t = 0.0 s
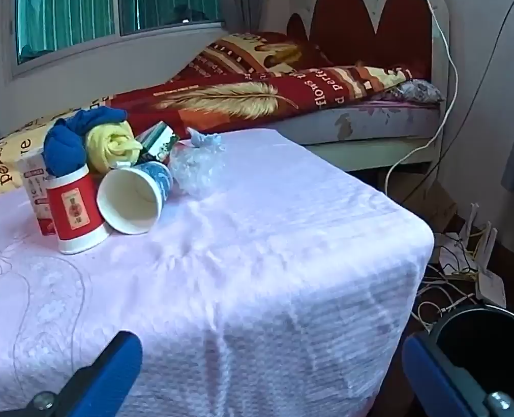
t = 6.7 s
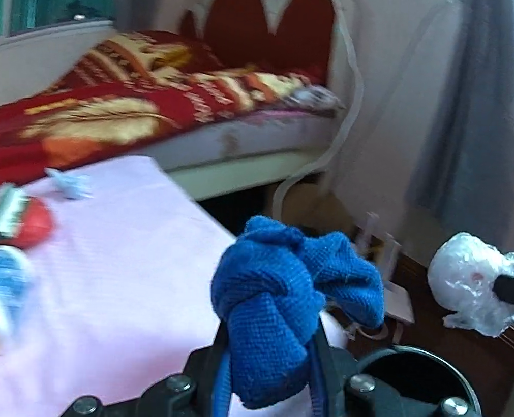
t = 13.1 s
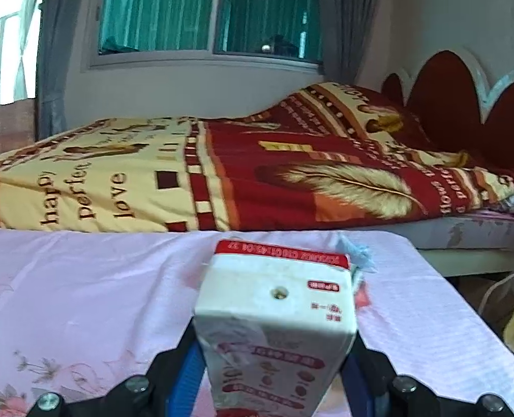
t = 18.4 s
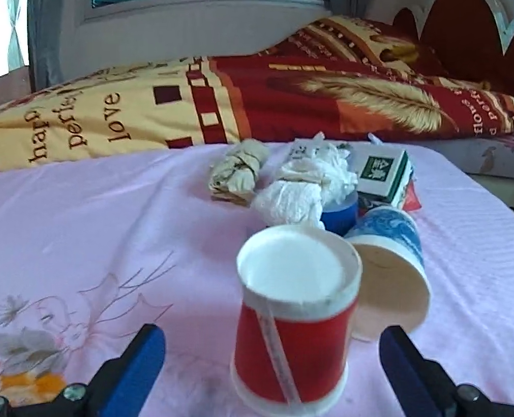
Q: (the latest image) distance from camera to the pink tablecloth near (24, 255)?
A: about 24.9 centimetres
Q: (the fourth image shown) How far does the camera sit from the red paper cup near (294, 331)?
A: about 11.2 centimetres
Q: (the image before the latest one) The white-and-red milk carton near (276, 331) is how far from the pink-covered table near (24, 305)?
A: about 41.6 centimetres
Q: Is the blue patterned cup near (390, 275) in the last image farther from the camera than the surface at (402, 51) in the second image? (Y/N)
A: N
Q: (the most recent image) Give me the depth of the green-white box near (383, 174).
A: about 24.8 centimetres
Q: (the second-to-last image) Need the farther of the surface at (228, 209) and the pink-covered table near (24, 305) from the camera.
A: the surface at (228, 209)
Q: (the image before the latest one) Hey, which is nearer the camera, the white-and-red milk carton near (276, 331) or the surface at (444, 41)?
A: the white-and-red milk carton near (276, 331)
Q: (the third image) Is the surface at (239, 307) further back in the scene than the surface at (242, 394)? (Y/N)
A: N
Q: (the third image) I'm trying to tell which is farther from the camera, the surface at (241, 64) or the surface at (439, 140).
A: the surface at (241, 64)
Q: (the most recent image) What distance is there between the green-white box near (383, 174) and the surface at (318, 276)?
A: about 16.2 centimetres
